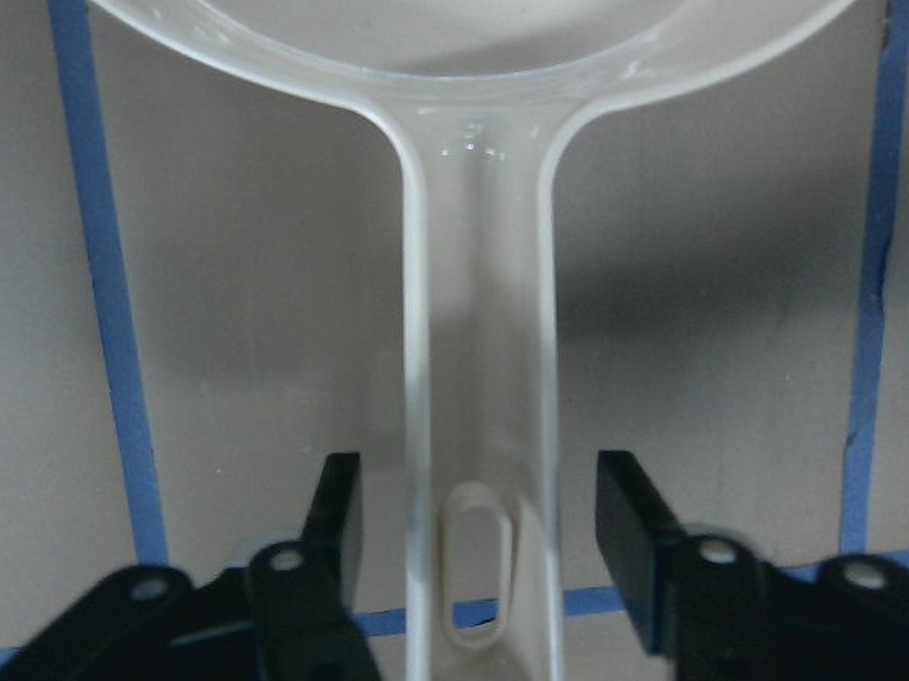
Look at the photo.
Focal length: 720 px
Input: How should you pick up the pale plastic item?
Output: Close your fingers on both sides of its narrow, straight handle.
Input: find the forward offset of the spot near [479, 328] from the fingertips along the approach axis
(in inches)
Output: 0.5
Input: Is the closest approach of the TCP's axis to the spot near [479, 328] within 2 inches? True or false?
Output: True
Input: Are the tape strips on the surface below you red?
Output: No, they are blue.
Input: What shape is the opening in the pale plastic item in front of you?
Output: The opening is a long, narrow oval.
